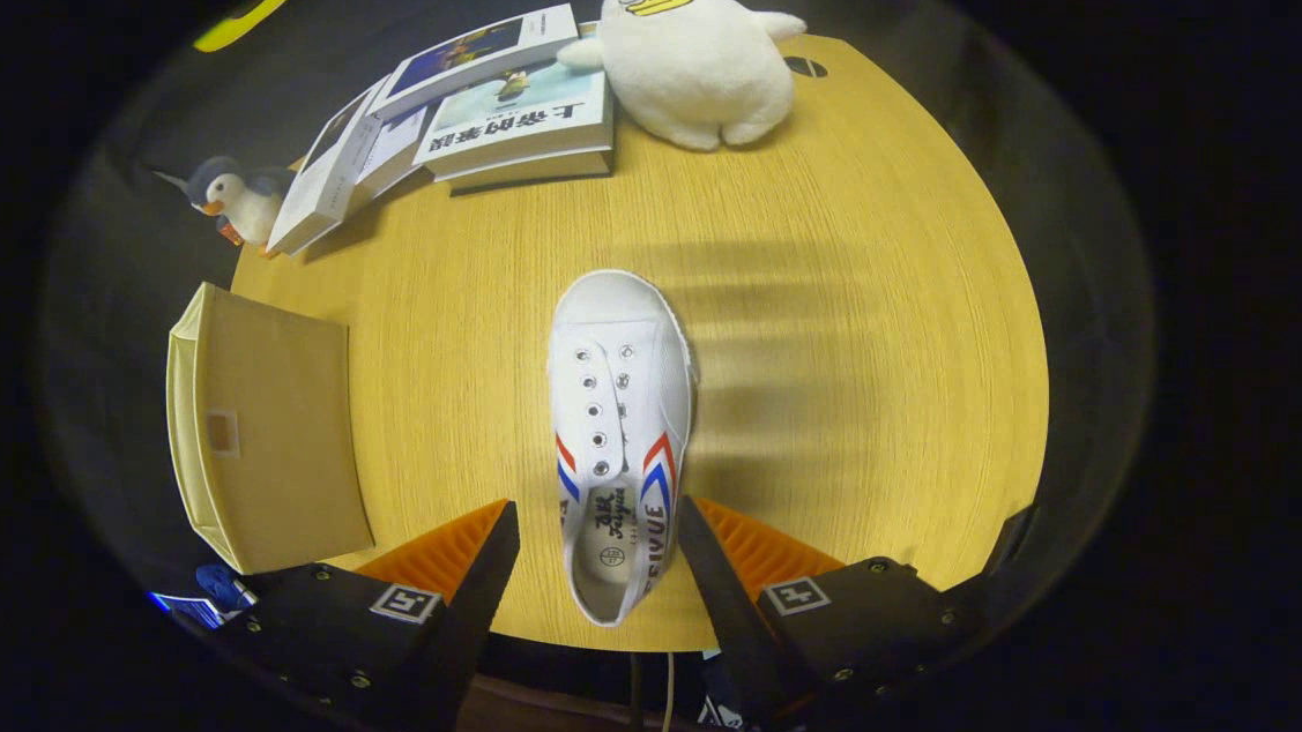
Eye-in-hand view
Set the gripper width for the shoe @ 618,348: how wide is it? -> About 75 millimeters.
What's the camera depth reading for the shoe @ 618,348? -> About 215 millimeters from the camera.
